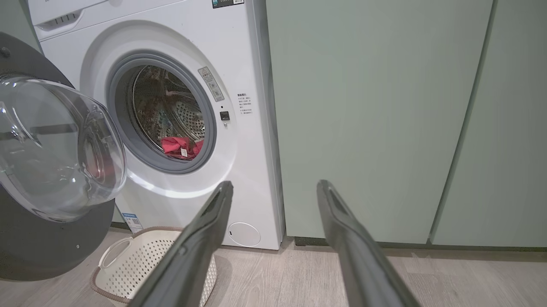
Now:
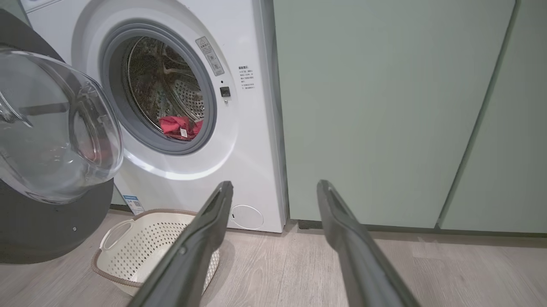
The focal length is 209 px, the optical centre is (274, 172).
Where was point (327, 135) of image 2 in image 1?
[320, 155]
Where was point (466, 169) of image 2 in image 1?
[452, 187]
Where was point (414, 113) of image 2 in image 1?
[400, 135]
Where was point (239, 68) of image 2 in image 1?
[238, 95]
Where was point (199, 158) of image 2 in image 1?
[199, 177]
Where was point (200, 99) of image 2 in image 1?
[199, 120]
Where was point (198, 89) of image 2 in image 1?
[198, 110]
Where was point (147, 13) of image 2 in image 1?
[154, 45]
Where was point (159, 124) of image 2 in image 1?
[160, 144]
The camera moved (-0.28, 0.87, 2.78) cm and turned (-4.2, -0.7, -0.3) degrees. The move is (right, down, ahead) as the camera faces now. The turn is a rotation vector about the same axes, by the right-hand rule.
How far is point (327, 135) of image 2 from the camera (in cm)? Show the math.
Same point in image 1: (320, 155)
Lens distortion: small
With the camera's turn undone = (320, 155) rotated by (4.2, 0.7, 0.3) degrees = (323, 140)
Shift in y = 140 - 135 = 5 px, too small to triangulate
Estimated depth ≈ 51.1 cm
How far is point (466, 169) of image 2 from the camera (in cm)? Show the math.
Same point in image 1: (452, 187)
Lens distortion: too large to triangulate
Estimated depth ≈ 49.0 cm
